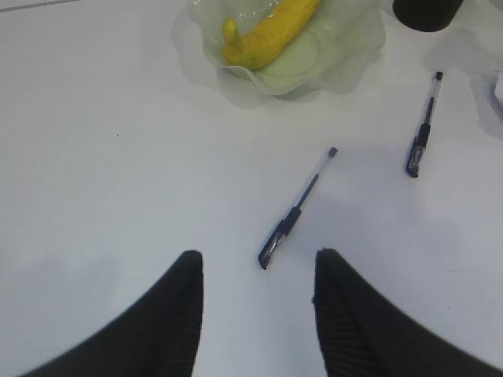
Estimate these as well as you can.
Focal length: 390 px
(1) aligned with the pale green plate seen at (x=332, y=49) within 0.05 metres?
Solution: No.
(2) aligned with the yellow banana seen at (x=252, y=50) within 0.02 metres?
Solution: No.
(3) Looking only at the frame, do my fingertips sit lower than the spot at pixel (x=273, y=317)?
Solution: No.
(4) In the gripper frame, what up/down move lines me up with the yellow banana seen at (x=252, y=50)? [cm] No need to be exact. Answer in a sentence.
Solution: The gripper's vertical error to the yellow banana seen at (x=252, y=50), expressed in its own frame, is 5 centimetres up.
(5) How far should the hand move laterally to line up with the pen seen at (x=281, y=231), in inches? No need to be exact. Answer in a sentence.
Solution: The side-to-side move that centers the gripper on the pen seen at (x=281, y=231) is 1 inch to the right.
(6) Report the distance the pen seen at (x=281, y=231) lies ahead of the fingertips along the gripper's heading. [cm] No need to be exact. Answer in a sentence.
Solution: Only counting the approach direction, the pen seen at (x=281, y=231) is forward of the fingertip plane by 22 centimetres.
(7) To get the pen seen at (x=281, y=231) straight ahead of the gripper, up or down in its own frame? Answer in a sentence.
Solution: To aim directly at the pen seen at (x=281, y=231), the end effector must shift, in its own frame, down.
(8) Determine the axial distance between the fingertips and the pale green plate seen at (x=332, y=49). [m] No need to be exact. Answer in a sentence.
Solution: The forward offset of the pale green plate seen at (x=332, y=49) from the gripper's fingertips along the gripper's axis is 0.40 metres.
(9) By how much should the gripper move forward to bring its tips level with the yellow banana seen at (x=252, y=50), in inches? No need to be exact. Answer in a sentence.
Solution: The fingertips would come level with the yellow banana seen at (x=252, y=50) after a forward move of 13 inches.
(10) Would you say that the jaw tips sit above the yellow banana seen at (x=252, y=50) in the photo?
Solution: No.
